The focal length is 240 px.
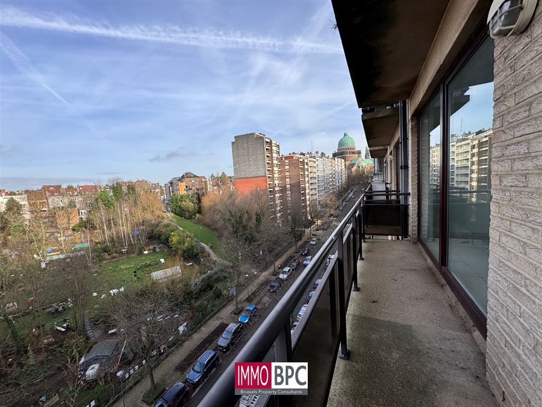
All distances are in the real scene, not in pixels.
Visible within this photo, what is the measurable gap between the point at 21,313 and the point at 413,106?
1900 cm

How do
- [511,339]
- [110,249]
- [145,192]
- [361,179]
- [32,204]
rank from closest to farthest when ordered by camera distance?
[511,339], [32,204], [110,249], [145,192], [361,179]

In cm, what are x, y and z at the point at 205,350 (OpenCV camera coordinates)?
(-324, 726, 1166)

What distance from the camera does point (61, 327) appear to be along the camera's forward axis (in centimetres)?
1379

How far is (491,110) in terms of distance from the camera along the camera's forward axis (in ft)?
6.37

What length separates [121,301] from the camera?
13258mm

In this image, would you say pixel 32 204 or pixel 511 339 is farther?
pixel 32 204

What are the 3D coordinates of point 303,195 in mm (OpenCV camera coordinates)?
(6333, -1627, 45375)

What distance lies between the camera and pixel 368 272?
355cm

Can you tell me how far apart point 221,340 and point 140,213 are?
995 inches

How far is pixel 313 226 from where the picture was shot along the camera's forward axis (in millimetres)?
37031

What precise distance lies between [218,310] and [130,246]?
19.0 metres

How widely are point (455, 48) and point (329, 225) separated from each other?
30.0 metres

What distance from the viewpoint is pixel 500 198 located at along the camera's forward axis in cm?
139

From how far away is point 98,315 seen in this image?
14492 mm

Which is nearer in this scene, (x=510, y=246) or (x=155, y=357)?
(x=510, y=246)

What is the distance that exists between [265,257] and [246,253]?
10.1 feet

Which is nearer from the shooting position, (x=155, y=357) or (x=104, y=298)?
(x=155, y=357)

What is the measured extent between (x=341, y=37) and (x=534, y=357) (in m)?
2.85

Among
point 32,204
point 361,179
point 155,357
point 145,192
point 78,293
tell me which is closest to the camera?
point 155,357

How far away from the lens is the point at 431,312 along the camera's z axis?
247 centimetres

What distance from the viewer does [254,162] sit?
38.1 meters

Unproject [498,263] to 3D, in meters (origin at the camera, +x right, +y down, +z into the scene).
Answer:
(1.37, 0.36, 1.42)
